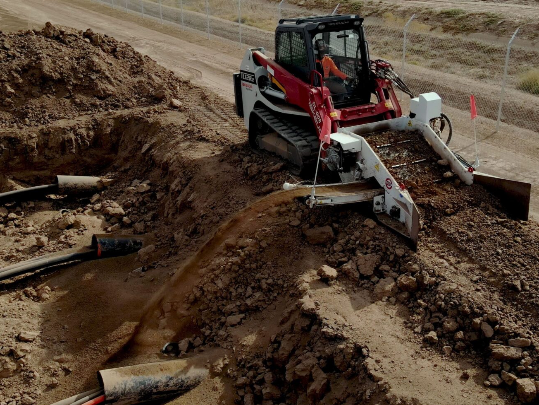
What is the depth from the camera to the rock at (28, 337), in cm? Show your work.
Opposite edges: (18, 335), (38, 335)
Actual size parallel to the image plane ≈ 27.1 cm
Size in pixels = 38 − 18 = 20 px
Focal length ≈ 590 px
Distance = focal length × actual size ÷ size in pixels = 590 × 27.1 ÷ 20 = 799.5 cm
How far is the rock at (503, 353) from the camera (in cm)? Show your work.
Opposite edges: (489, 347), (522, 352)
Actual size parallel to the image plane ≈ 33.8 cm
Size in pixels = √((522 − 489)² + (352 − 347)²) = 33 px
Distance = focal length × actual size ÷ size in pixels = 590 × 33.8 ÷ 33 = 604.3 cm
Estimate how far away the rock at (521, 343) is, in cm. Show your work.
Opposite edges: (507, 341), (531, 343)
Actual size parallel to the image plane ≈ 24.3 cm
Size in pixels = √((531 − 507)² + (343 − 341)²) = 24 px
Distance = focal length × actual size ÷ size in pixels = 590 × 24.3 ÷ 24 = 597.4 cm
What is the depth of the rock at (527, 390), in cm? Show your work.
Opposite edges: (526, 378), (526, 403)
Actual size parallel to the image plane ≈ 23.8 cm
Size in pixels = 403 − 378 = 25 px
Distance = focal length × actual size ÷ size in pixels = 590 × 23.8 ÷ 25 = 561.7 cm
